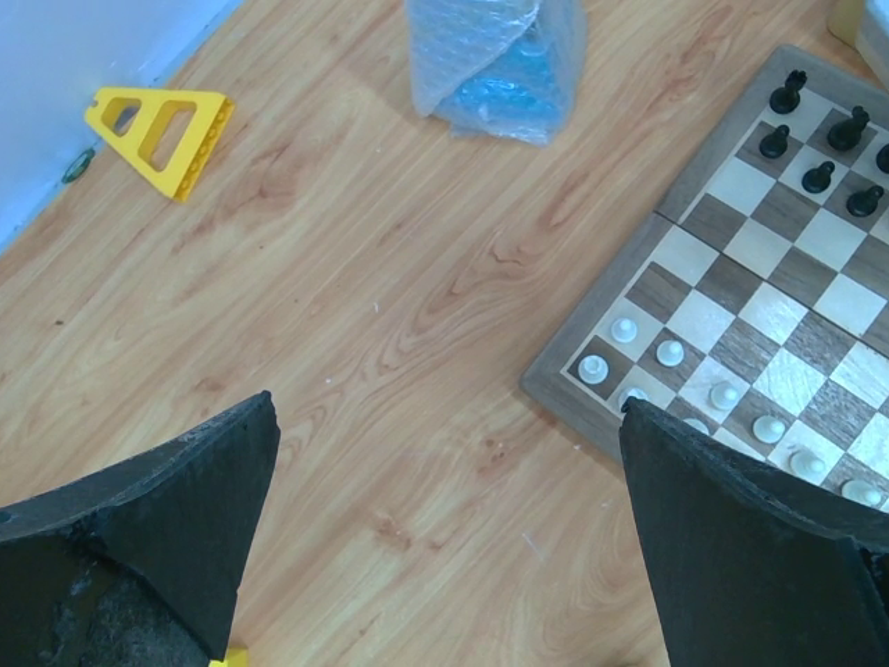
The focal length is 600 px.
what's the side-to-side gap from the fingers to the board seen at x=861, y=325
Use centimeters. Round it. Right by 24 cm.
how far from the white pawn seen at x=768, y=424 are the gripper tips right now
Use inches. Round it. 11 in.
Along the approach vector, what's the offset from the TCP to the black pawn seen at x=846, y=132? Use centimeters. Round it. 24 cm.
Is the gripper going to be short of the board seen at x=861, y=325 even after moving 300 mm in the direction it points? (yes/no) No.
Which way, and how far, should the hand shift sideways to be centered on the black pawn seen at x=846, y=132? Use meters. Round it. Right by 0.24 m.
